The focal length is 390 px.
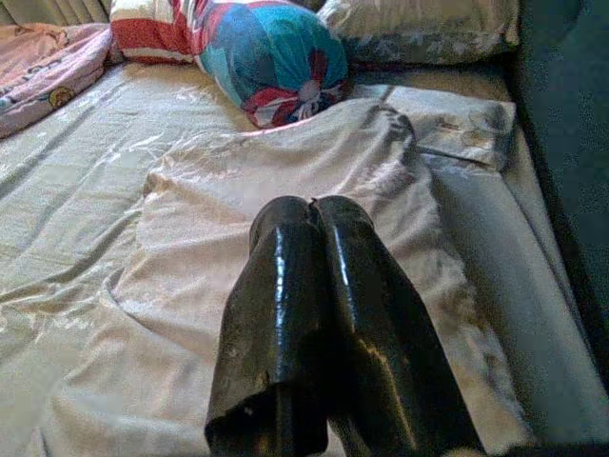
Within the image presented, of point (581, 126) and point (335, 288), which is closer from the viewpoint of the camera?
point (335, 288)

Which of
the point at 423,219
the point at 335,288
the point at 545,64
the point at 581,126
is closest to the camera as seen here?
the point at 335,288

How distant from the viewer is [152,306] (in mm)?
342

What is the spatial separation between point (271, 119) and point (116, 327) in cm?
44.9

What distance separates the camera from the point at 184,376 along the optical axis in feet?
0.92

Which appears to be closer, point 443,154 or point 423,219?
point 423,219

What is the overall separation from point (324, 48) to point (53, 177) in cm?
56.2

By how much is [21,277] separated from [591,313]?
0.71 m

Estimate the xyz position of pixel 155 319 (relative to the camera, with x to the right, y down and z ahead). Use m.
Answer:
(-0.127, 0.080, 0.325)

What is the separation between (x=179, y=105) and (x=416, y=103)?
515mm

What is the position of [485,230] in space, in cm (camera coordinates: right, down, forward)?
(22.2, 0.6, 46.3)

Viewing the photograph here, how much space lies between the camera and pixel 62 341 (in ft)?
1.51

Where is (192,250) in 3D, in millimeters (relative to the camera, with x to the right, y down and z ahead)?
(-112, 25, 383)

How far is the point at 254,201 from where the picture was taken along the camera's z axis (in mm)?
426

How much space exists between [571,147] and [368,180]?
25.0cm

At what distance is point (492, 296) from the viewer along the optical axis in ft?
1.32

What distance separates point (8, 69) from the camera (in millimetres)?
1120

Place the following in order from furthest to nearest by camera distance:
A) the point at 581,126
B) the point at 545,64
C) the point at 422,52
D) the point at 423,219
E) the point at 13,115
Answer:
the point at 13,115, the point at 422,52, the point at 545,64, the point at 581,126, the point at 423,219

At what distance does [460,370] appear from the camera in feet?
0.79

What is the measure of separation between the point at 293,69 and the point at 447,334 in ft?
1.62

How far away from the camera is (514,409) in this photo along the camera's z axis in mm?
224

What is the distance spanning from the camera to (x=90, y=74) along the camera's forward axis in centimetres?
101.1
